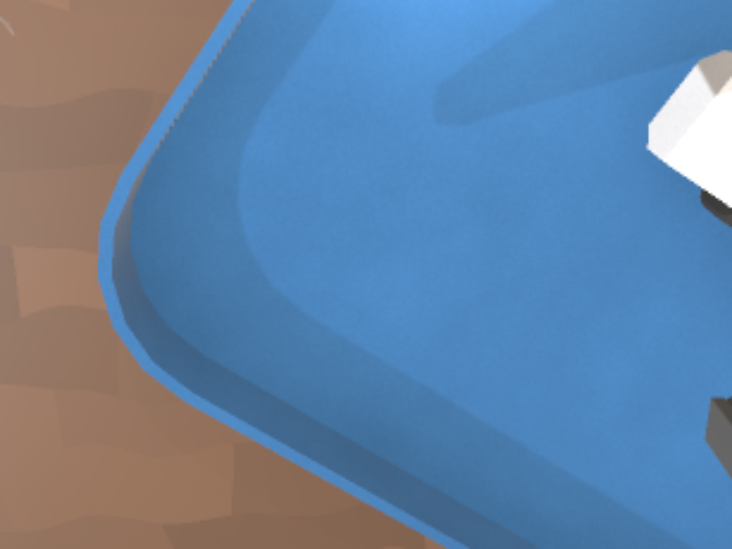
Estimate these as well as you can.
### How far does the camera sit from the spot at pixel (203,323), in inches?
6.4 in

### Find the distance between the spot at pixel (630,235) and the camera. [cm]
15.6 cm

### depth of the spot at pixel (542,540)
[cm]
18.9 cm

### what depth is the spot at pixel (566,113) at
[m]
0.144 m

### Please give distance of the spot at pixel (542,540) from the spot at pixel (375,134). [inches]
4.1 in

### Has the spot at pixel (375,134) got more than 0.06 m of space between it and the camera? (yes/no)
yes

